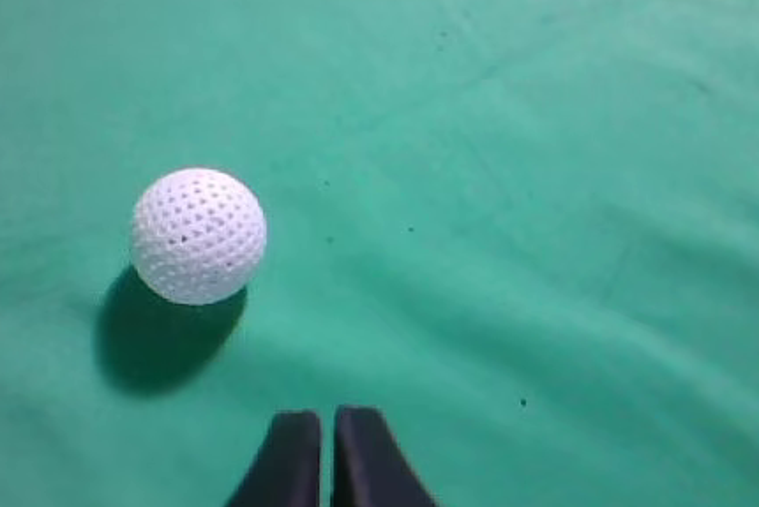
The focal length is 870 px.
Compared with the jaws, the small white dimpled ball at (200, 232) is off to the left.
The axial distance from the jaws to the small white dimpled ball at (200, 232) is 12.0cm.
